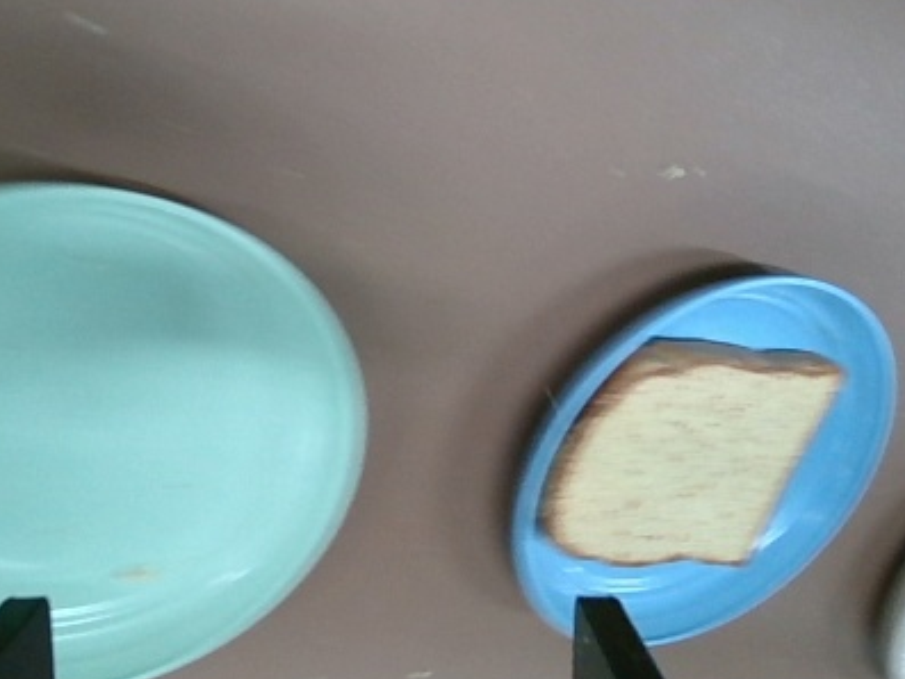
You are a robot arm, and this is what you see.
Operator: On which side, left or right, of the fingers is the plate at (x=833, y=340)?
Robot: The plate at (x=833, y=340)? right.
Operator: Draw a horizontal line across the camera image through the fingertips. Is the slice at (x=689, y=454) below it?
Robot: No.
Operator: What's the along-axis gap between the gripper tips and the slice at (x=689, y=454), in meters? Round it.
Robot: Close to 0.21 meters.
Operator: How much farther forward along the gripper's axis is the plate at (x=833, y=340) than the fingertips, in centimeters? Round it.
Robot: Roughly 24 centimeters.
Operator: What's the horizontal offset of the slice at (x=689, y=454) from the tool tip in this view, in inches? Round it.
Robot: Around 6 inches right.
